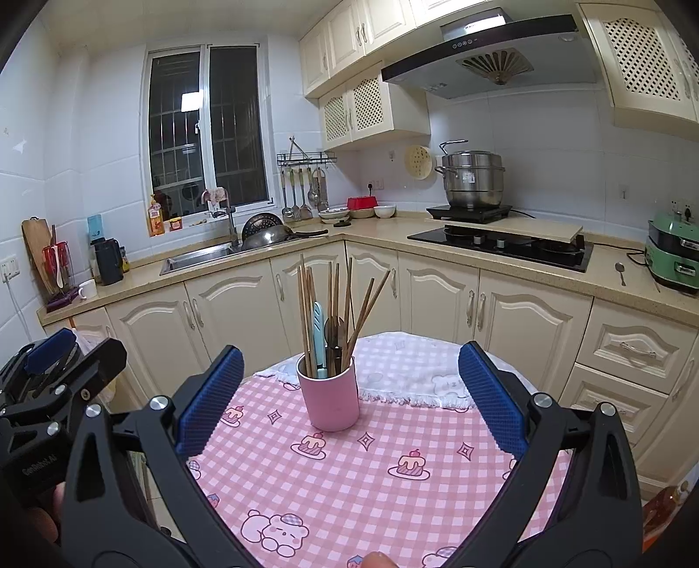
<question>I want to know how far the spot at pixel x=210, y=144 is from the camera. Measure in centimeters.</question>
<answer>150.1 cm</answer>
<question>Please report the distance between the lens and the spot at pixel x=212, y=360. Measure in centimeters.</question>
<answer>116.1 cm</answer>
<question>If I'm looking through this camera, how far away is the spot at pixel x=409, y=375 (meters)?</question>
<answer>0.463 m</answer>
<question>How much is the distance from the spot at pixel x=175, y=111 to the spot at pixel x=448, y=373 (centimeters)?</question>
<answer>202.8 cm</answer>
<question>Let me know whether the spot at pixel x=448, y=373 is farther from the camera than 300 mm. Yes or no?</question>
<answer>Yes</answer>
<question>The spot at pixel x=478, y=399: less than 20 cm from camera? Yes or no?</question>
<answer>Yes</answer>
